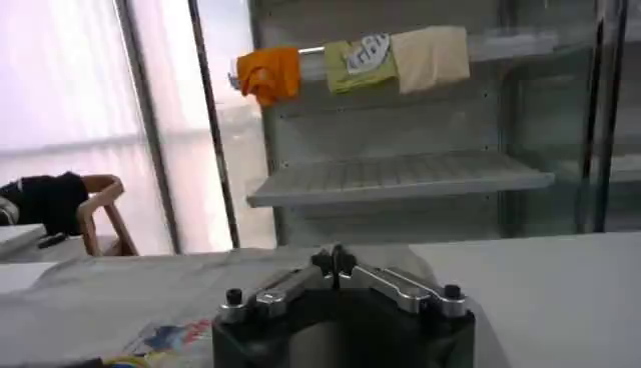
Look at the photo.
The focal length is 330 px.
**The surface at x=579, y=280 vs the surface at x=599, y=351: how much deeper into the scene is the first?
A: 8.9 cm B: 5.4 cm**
A

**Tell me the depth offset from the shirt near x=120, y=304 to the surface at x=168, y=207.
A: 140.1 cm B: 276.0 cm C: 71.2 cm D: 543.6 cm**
A

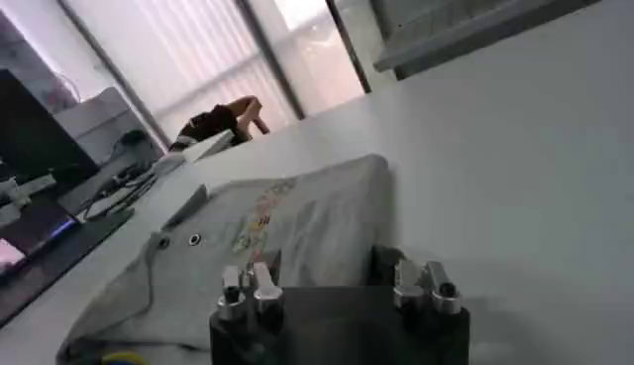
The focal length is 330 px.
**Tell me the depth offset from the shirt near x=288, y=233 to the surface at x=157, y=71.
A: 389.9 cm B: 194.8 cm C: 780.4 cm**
B

